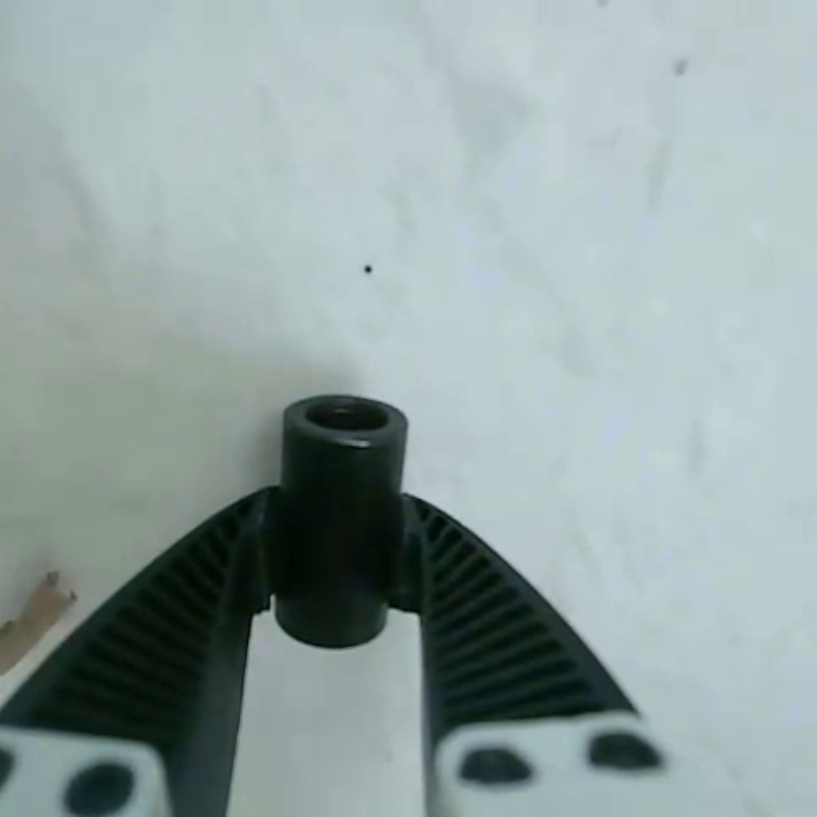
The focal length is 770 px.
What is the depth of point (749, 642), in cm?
14.1
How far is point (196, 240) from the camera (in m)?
0.12
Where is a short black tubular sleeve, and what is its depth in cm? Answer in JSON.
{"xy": [342, 462], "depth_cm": 10.9}
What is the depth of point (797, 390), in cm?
12.6
